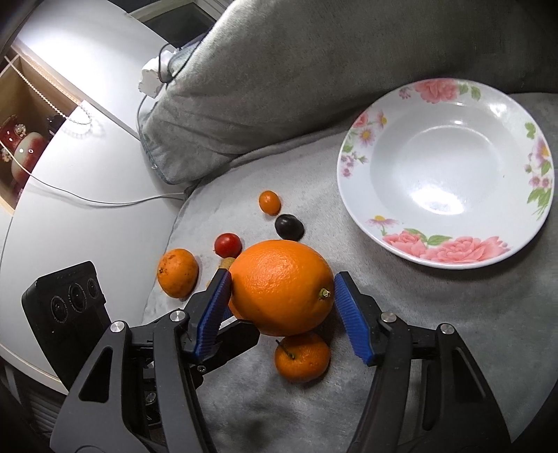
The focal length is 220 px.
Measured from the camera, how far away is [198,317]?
0.246 ft

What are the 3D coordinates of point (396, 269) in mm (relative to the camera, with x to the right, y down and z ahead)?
(79, 34, 128)

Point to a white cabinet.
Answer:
(87, 167)

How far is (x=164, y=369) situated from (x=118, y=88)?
1.947 ft

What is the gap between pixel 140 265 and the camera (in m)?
0.393

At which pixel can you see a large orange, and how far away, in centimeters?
(279, 286), 10.8 centimeters

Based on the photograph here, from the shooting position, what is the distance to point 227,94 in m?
0.234

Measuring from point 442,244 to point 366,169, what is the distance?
0.091 meters

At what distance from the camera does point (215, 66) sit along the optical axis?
193 millimetres

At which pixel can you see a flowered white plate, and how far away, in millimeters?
[443,174], 127 millimeters

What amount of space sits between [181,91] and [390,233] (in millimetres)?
308

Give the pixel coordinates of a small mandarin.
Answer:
(302,357)

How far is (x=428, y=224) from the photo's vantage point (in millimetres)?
117

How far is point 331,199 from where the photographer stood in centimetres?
19.8

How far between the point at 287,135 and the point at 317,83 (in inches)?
4.20

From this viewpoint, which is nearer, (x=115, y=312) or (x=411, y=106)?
(x=411, y=106)

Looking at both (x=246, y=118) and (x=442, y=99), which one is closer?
(x=442, y=99)

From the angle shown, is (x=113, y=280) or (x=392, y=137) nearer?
(x=392, y=137)

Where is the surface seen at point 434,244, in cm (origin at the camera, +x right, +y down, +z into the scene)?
(8.7, 1.4, 9.9)

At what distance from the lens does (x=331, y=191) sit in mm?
203

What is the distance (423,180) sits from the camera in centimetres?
13.8
